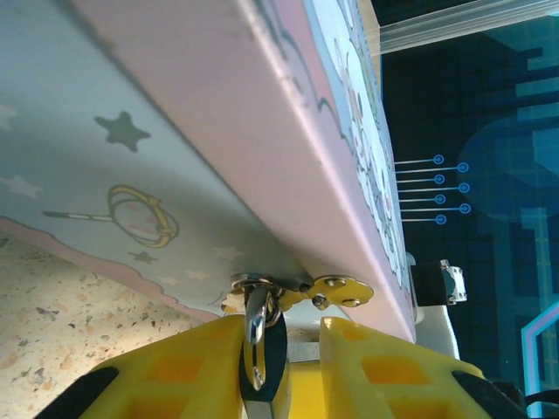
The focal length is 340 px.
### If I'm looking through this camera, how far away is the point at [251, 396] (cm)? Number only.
7.6

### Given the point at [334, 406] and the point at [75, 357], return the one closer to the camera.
point at [334, 406]

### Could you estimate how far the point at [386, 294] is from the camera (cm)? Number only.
9.0

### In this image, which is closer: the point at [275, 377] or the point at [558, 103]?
point at [275, 377]

